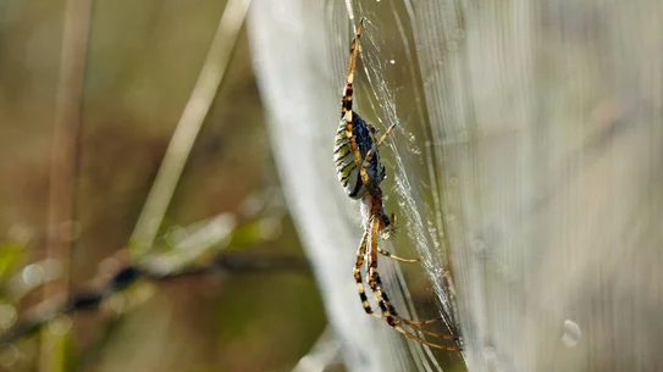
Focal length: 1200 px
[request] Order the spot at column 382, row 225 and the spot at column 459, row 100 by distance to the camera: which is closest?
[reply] The spot at column 459, row 100 is the nearer one.
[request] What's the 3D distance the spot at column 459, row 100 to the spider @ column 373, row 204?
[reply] 2.9 cm
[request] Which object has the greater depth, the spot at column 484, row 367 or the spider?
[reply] Farther: the spider
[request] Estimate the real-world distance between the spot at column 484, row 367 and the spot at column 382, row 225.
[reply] roughly 3.4 cm
